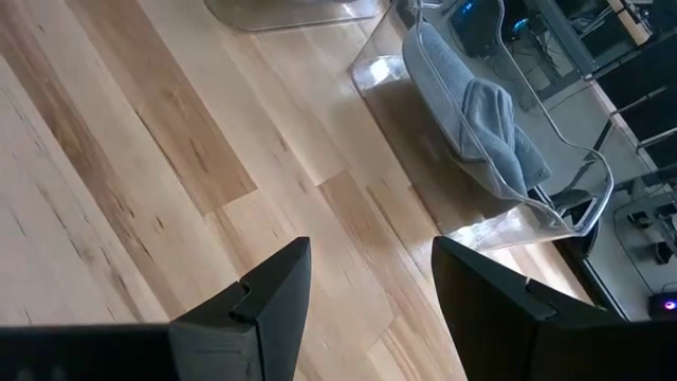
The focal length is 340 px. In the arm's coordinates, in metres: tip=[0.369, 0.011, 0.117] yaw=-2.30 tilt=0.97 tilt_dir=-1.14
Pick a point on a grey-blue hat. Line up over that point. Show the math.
Grey-blue hat: at (475, 116)
Where the gripper would land: (254, 308)
Error right in the picture ~ 0.149 m
Error up in the picture ~ 0.162 m
Picture right, in the arm's axes = (cos(yaw), sin(yaw)) = (cos(-2.30), sin(-2.30)) = (-0.666, -0.746)
Picture up, in the arm's axes = (-sin(yaw), cos(yaw)) = (0.746, -0.666)
Move = error right * picture right + error up * picture up = 0.149 * (-0.666, -0.746) + 0.162 * (0.746, -0.666) = (0.022, -0.219) m
Target = tip + move = (0.369, 0.011) + (0.022, -0.219) = (0.391, -0.208) m
Distance to move = sqrt(0.022**2 + (-0.219)**2) = 0.220 m
Lined up to begin with (within 0.02 m)? 0.220 >= 0.02, so no
